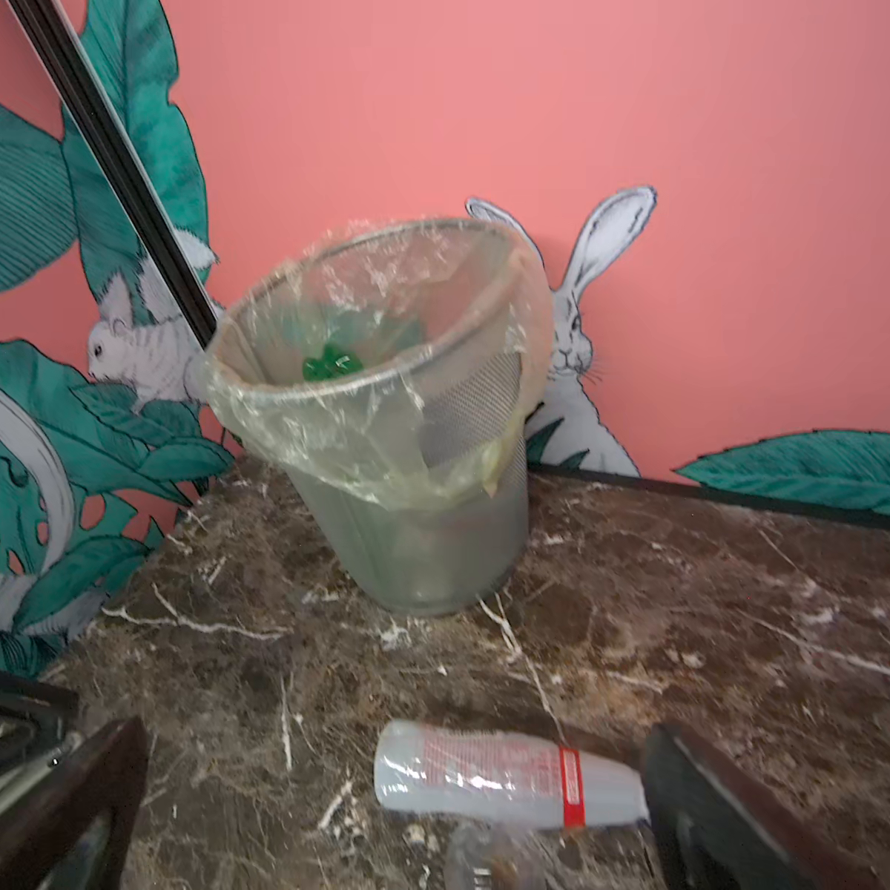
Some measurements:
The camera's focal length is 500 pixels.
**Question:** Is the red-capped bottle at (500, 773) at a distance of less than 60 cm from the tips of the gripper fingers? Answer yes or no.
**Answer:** Yes.

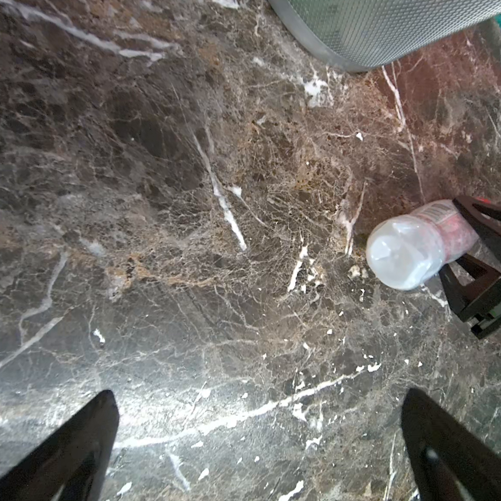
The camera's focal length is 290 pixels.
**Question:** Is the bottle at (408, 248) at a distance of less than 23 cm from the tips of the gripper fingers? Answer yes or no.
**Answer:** Yes.

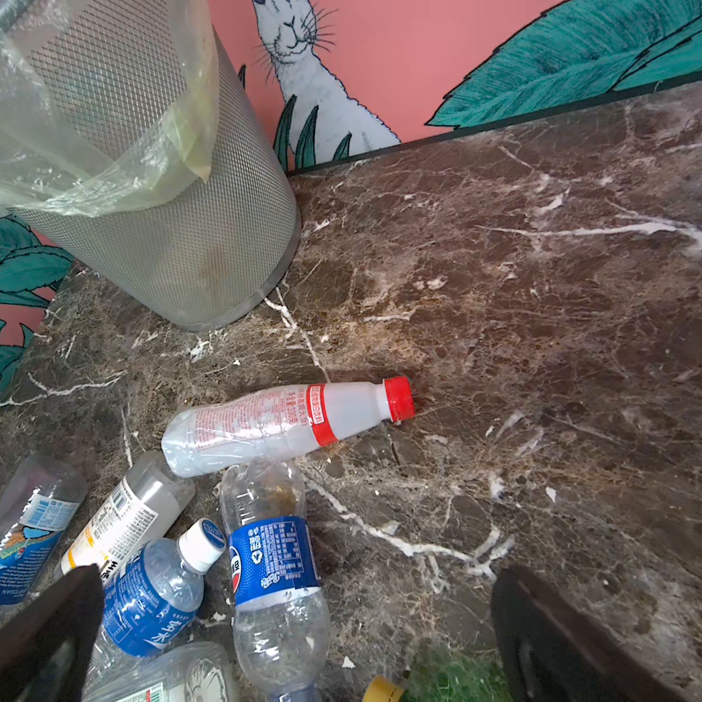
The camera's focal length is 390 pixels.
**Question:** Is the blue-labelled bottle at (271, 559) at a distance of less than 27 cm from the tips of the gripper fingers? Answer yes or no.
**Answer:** Yes.

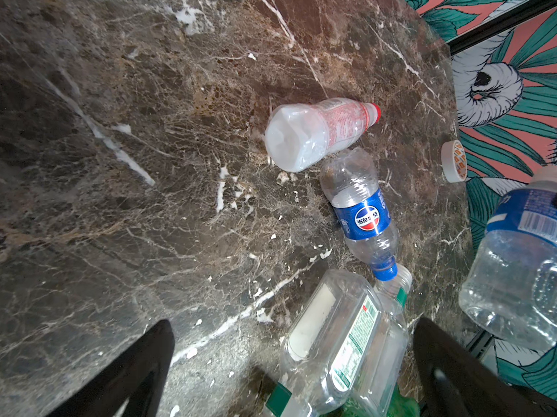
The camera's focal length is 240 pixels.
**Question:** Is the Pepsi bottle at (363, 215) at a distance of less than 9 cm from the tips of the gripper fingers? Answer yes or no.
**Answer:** No.

